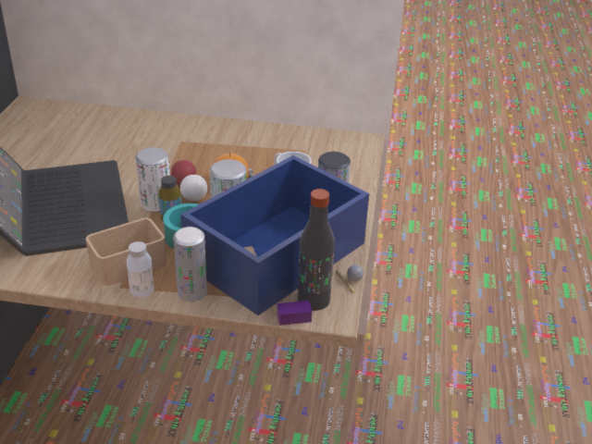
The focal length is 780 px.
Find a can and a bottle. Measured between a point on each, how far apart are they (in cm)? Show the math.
Can: pixel (191, 264), depth ~ 135.3 cm
Bottle: pixel (140, 270), depth ~ 138.0 cm
Offset in the image plane ~ 9.4 cm
Depth offset = 138.0 - 135.3 = 2.7 cm
Straight-line distance = sqrt(offset in the image plane**2 + depth offset**2) = sqrt(9.4**2 + 2.7**2) = 9.8 cm
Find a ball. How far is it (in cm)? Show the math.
Pixel: (193, 188)
Opposite edges: (180, 188), (206, 188)
Size in the image = 206 - 180 = 26 px
Physical size ~ 5.4 cm
Depth = focal length * physical size / size in the image = 780 * 5.4 / 26 = 162.0 cm
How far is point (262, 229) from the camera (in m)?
1.589
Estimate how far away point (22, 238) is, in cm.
151.9
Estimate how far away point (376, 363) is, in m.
2.239
